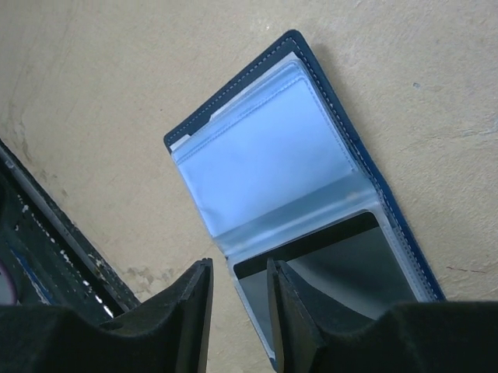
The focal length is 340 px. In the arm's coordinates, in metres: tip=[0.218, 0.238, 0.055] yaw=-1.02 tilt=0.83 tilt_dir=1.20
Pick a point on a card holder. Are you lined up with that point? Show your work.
Card holder: pixel (290, 190)
Where the gripper would land, going straight down: (276, 232)
Error right in the picture ~ 0.008 m
Error up in the picture ~ 0.023 m
Picture right, in the arm's axes = (cos(yaw), sin(yaw)) = (cos(-1.02), sin(-1.02)) = (0.523, -0.852)
Picture up, in the arm's axes = (-sin(yaw), cos(yaw)) = (0.852, 0.523)
Move = error right * picture right + error up * picture up = 0.008 * (0.523, -0.852) + 0.023 * (0.852, 0.523) = (0.024, 0.005) m
New position = tip + move = (0.218, 0.238) + (0.024, 0.005) = (0.242, 0.243) m
Distance to move = sqrt(0.024**2 + 0.005**2) = 0.025 m
Lined up (within 0.02 m)? 0.025 >= 0.02, so no
